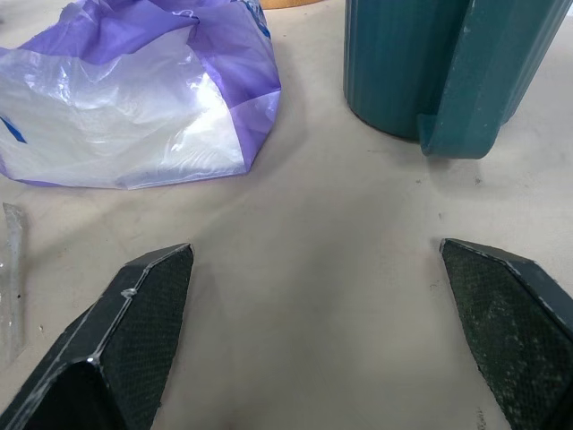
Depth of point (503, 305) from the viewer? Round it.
7 centimeters
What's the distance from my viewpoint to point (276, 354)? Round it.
9 centimeters
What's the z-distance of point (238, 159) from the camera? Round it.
12 centimeters
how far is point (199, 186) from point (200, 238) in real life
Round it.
2 centimeters
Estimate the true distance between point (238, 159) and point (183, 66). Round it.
3 centimeters
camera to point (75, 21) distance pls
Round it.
11 centimeters
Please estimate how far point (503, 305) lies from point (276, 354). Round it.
5 centimeters
